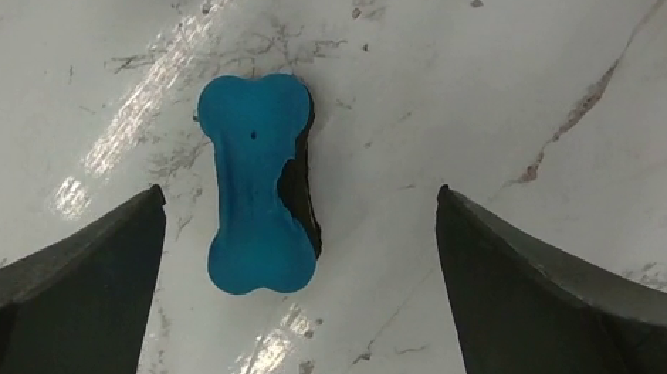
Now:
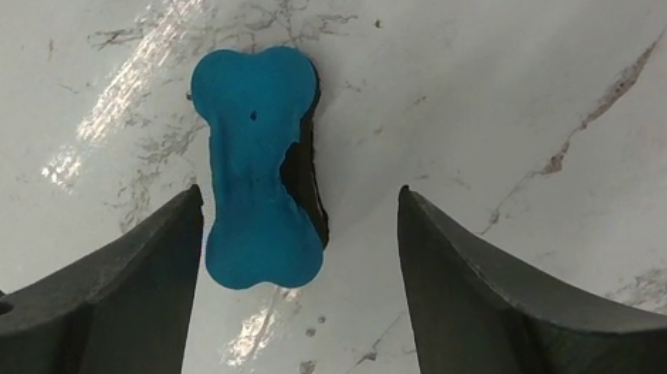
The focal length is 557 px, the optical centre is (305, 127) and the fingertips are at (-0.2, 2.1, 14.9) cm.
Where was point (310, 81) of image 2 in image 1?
[304, 104]
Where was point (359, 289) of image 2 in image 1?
[352, 294]
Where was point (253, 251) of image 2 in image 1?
[252, 259]
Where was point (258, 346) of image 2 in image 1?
[261, 349]
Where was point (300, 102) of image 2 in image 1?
[295, 122]
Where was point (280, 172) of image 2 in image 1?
[277, 187]
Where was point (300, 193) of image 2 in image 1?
[295, 206]
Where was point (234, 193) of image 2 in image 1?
[236, 206]
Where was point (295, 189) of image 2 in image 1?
[291, 202]
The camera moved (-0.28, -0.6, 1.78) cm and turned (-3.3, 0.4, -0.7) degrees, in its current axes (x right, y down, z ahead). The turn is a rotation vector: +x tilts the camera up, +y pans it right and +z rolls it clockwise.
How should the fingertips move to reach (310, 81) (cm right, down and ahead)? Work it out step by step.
In image 1: (304, 104)
Lens distortion: small
Without the rotation = (304, 104) rotated by (3.3, -0.4, 0.7) degrees = (301, 72)
Parallax in x = 301 - 310 = -9 px, too small to triangulate
Depth by eye ≈ 16.2 cm
Right of the camera = (x - centre x) · depth / focal length = (310 - 305) · 16.2 / 557 = 0.1 cm
Down from the camera = (y - centre y) · depth / focal length = (81 - 127) · 16.2 / 557 = -1.3 cm
Offset = (right, down, depth) - fingertips = (0.1, -1.3, 16.2) - (-0.2, 2.1, 14.9) = (0.3, -3.4, 1.3) cm
Would closing now pinch that exact spot? no
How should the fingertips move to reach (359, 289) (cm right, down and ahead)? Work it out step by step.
In image 1: (352, 294)
Lens distortion: small
Without the rotation = (352, 294) rotated by (3.3, -0.4, 0.7) degrees = (346, 260)
Parallax in y = 260 - 289 = -29 px
Pixels from centre = 260 - 127 = 133 px
Depth = (focal length · move down - pixels from centre · move ahead) / parallax = (557 · (-0.6) - 133 · 1.78) / (-29) = (-334.2 - 236.74) / (-29) = -570.94 / (-29) = 19.7 cm
Right of the camera = (x - centre x) · depth / focal length = (359 - 305) · 19.7 / 557 = 1.9 cm
Down from the camera = (y - centre y) · depth / focal length = (289 - 127) · 19.7 / 557 = 5.7 cm
Offset = (right, down, depth) - fingertips = (1.9, 5.7, 19.7) - (-0.2, 2.1, 14.9) = (2.1, 3.6, 4.8) cm
Would closing now pinch that exact spot? no
